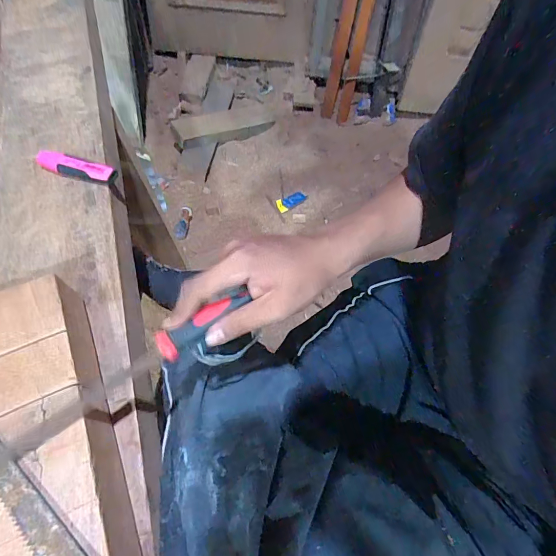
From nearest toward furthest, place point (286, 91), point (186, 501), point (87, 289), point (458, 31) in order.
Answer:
point (186, 501) → point (87, 289) → point (458, 31) → point (286, 91)

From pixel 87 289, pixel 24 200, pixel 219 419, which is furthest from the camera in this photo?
pixel 24 200

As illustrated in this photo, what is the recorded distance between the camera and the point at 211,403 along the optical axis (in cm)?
37.6

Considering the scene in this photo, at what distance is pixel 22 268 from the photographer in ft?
1.36

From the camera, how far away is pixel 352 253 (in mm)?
341

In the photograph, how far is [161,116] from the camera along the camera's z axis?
5.429 feet

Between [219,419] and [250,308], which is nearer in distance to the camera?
[250,308]

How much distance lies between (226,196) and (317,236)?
1.14 m

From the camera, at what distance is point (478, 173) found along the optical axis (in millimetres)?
420

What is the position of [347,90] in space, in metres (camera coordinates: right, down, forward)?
(0.294, -0.799, 1.568)

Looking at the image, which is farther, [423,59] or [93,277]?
[423,59]

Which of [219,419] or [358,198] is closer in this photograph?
[219,419]

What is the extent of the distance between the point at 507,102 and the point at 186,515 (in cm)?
48.4

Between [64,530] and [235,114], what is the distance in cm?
157.0

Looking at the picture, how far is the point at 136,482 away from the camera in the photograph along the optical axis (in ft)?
1.05

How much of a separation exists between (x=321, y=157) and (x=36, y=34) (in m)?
1.11

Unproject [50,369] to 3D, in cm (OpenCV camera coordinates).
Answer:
(-18.9, 7.6, 30.6)

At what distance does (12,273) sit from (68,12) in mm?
505

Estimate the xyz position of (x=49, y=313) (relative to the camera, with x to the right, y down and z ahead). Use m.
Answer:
(-0.203, 0.032, 0.326)

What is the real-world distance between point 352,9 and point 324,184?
0.66m

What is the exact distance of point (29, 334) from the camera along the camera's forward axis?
0.32 m

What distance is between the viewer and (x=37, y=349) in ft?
1.03

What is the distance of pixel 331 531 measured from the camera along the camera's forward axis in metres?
0.27
